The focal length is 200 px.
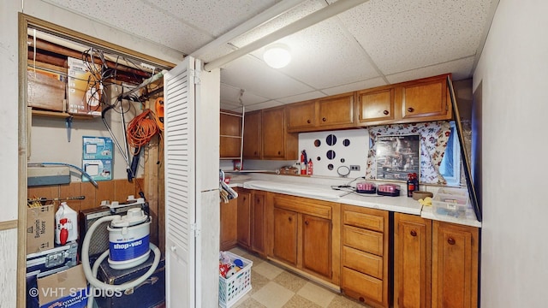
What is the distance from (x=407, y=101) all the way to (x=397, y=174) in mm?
795

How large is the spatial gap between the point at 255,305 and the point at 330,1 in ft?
7.77

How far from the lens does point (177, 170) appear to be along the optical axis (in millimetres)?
1396

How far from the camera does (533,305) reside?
0.56 metres

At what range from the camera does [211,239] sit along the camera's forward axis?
144cm

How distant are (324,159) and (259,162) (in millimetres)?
1217

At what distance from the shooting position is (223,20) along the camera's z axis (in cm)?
110

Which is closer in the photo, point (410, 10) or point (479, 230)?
point (410, 10)

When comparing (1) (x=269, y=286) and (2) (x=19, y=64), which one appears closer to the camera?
(2) (x=19, y=64)

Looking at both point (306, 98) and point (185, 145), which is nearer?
point (185, 145)

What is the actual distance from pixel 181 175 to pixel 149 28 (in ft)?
2.98

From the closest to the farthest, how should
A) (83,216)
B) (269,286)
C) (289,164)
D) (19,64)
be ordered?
(19,64), (83,216), (269,286), (289,164)

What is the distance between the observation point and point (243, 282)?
2.00 meters

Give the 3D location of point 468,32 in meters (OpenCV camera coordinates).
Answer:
(1.14, -0.71, 1.17)

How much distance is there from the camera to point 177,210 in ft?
4.58

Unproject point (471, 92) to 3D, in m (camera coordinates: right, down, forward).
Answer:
(1.87, -0.58, 1.90)

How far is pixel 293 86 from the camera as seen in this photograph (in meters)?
2.17

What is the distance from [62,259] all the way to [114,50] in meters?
1.65

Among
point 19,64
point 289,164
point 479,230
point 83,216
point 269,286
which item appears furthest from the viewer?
point 289,164

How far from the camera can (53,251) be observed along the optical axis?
60.3 inches

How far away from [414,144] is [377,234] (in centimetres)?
109

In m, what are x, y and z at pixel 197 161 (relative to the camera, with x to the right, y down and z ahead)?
(-0.49, 0.05, 1.29)

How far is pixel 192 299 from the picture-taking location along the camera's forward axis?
1.29 m
